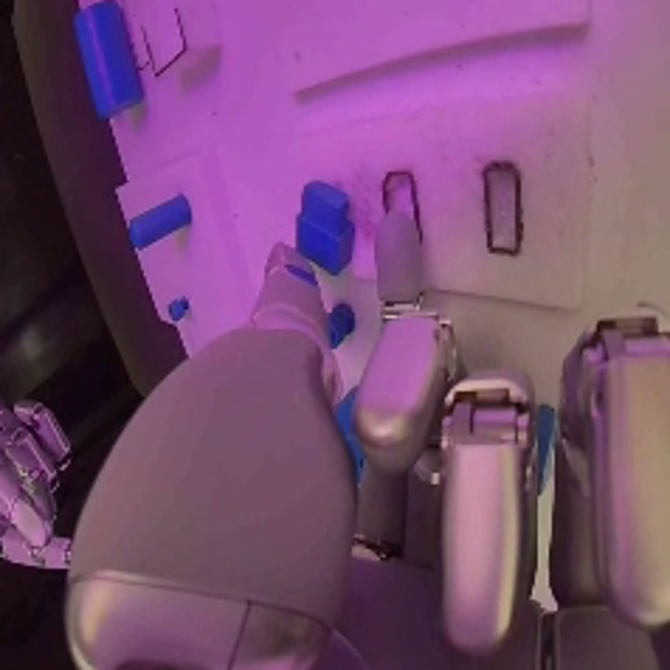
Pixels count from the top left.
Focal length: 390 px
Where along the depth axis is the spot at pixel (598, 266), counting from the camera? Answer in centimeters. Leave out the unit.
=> 9.6
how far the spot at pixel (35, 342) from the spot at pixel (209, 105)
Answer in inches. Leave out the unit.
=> 39.8
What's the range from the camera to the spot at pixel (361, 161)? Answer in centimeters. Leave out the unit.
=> 13.4
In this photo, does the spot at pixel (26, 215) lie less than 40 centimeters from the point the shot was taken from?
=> No
